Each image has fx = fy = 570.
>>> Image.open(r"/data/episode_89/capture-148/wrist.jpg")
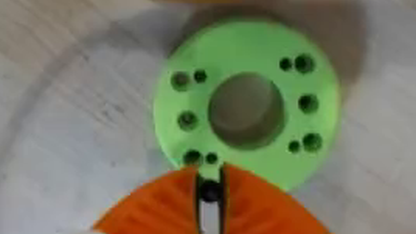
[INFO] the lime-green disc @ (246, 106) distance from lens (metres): 0.29
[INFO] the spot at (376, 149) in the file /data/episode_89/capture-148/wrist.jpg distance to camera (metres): 0.30
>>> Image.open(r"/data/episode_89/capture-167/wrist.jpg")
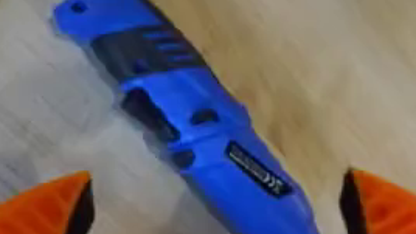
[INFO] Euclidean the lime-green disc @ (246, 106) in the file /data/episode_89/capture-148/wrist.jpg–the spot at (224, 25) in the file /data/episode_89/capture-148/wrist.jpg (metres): 0.04
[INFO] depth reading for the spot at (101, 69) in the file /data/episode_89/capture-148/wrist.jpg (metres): 0.28
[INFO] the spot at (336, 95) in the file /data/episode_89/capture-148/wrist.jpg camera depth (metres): 0.27
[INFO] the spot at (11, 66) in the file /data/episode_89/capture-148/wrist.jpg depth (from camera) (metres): 0.28
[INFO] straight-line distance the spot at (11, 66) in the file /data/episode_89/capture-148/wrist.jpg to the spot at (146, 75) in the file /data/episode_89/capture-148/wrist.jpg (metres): 0.07
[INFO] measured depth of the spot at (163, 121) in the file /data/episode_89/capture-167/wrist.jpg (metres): 0.28
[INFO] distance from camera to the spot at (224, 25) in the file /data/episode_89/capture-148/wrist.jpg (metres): 0.26
